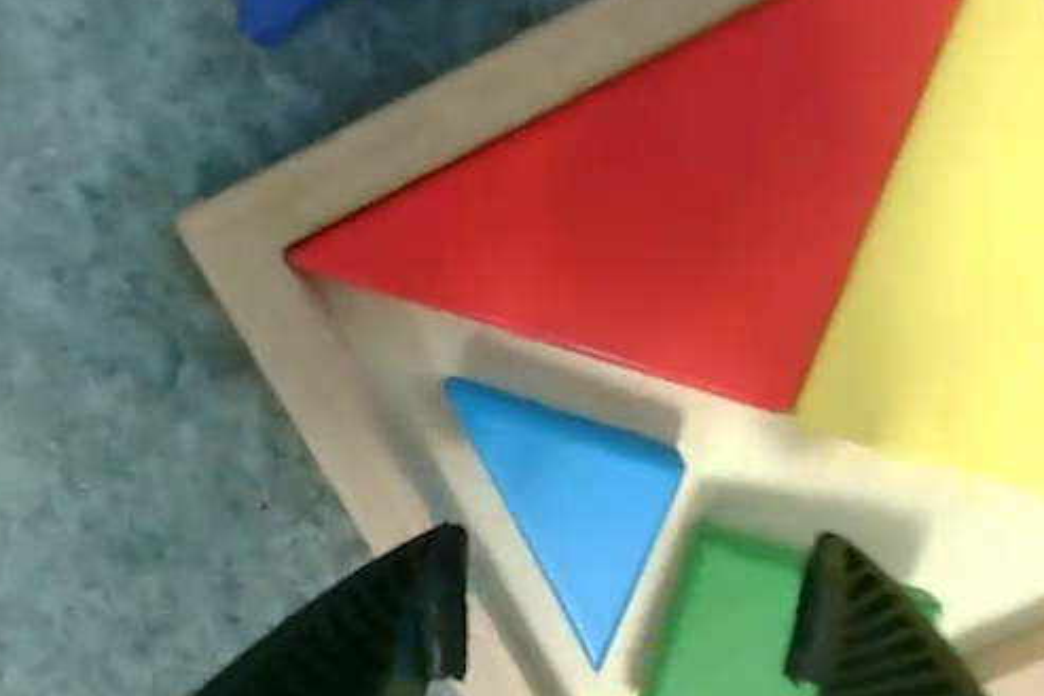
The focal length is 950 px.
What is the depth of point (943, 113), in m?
0.120
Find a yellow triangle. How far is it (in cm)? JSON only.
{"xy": [996, 345], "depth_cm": 12.9}
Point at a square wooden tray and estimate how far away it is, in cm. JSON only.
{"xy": [354, 364], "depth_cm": 12.9}
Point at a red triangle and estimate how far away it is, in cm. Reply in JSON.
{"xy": [666, 227], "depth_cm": 12.1}
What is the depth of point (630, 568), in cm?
13.4
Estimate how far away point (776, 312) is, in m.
0.125
